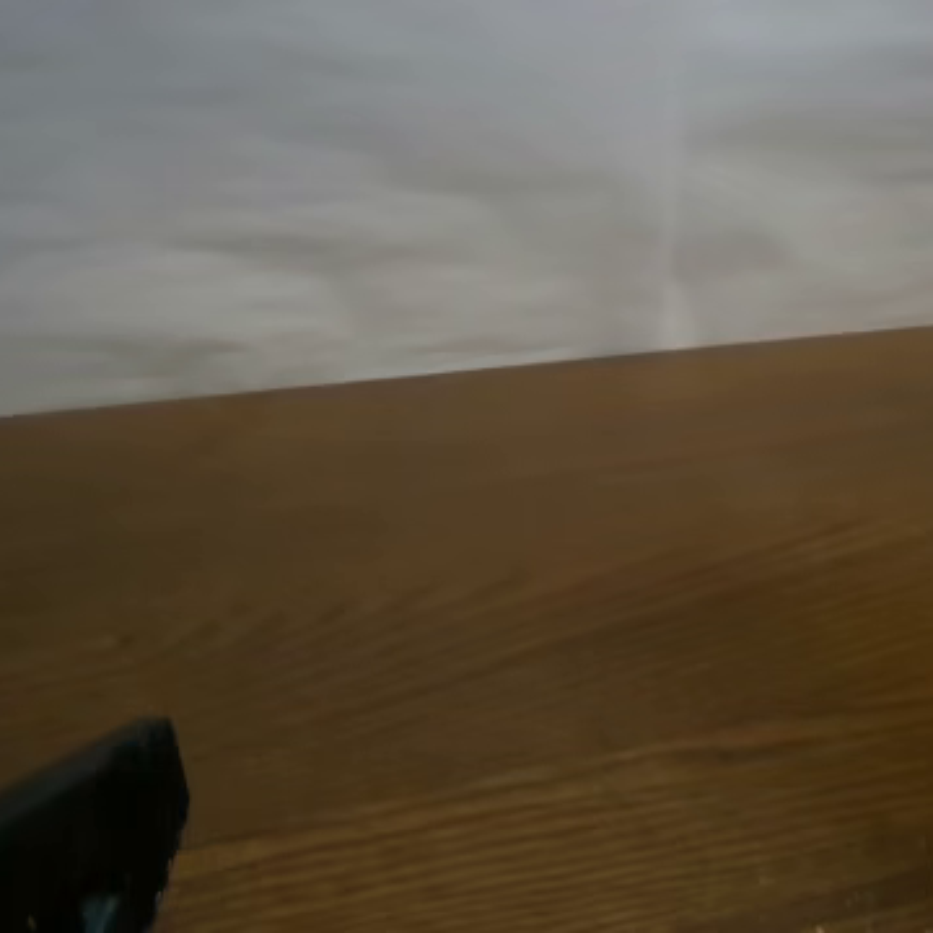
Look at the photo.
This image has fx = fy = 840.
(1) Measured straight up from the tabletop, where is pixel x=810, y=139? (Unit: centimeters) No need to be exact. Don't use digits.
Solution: Sixteen centimetres.
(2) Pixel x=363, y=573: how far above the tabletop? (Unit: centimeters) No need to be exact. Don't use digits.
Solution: Zero centimetres.
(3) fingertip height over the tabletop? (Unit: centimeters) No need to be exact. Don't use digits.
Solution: Eighteen centimetres.
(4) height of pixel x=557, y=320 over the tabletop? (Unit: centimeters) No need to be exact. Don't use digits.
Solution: Three centimetres.
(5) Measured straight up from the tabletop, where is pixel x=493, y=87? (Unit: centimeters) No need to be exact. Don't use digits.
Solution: Twenty centimetres.
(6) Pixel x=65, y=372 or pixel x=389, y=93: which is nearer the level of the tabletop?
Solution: Pixel x=65, y=372.
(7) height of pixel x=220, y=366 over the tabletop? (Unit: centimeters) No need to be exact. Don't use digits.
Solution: Two centimetres.
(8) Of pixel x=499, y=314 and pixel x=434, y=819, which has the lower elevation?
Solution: Pixel x=434, y=819.
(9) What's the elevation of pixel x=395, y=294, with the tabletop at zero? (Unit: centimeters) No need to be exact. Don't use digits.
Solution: Six centimetres.
